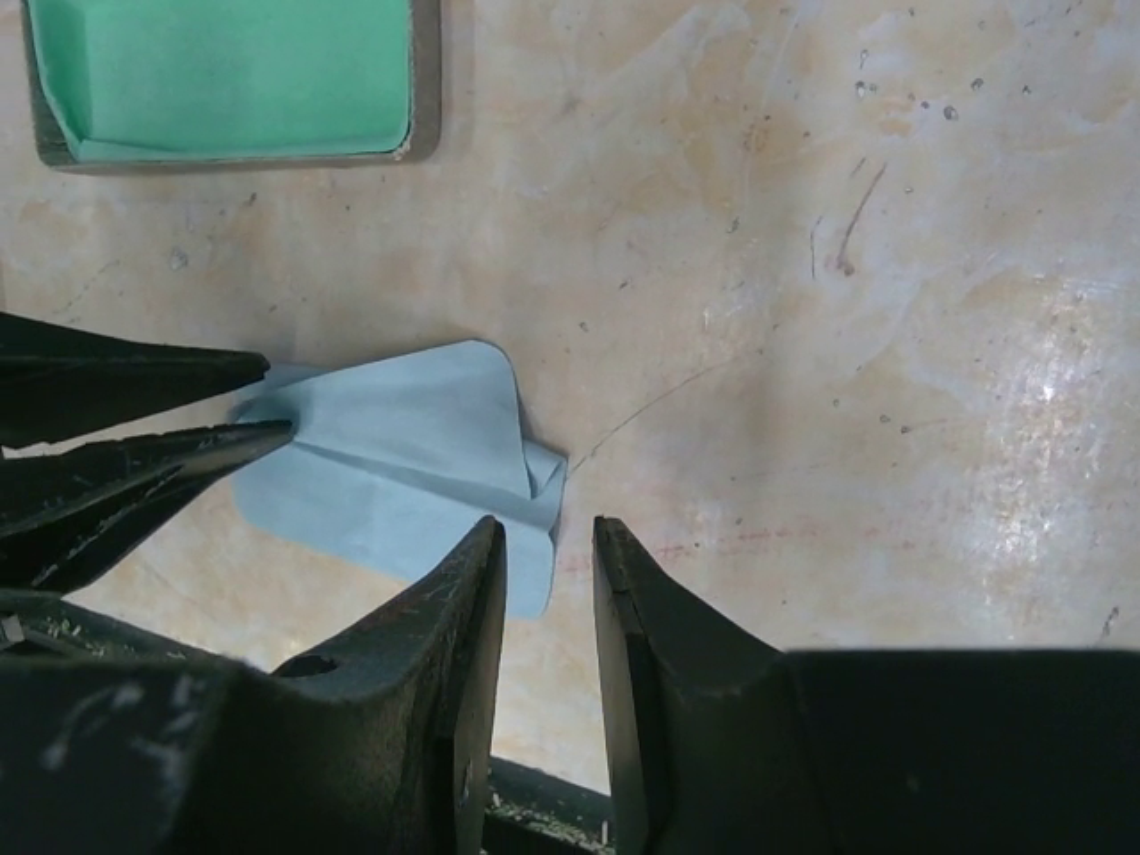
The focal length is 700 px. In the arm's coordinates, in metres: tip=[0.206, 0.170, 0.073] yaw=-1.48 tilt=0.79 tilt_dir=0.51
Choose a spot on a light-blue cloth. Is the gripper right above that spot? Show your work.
Light-blue cloth: pixel (410, 449)
Going straight down, the gripper lands at: (638, 468)
Offset right in the image ~ -0.079 m
Offset up in the image ~ 0.000 m
Image right, in the arm's axes = (cos(yaw), sin(yaw)) = (cos(-1.48), sin(-1.48)) = (0.091, -0.996)
Image up, in the arm's axes = (-sin(yaw), cos(yaw)) = (0.996, 0.091)
Move = offset right * image right + offset up * image up = -0.079 * (0.091, -0.996) + 0.000 * (0.996, 0.091) = (-0.007, 0.079) m
New position = tip + move = (0.206, 0.170) + (-0.007, 0.079) = (0.199, 0.249) m
Distance to move = sqrt((-0.007)**2 + 0.079**2) = 0.079 m
Lined up (within 0.02 m)? 0.079 >= 0.02, so no
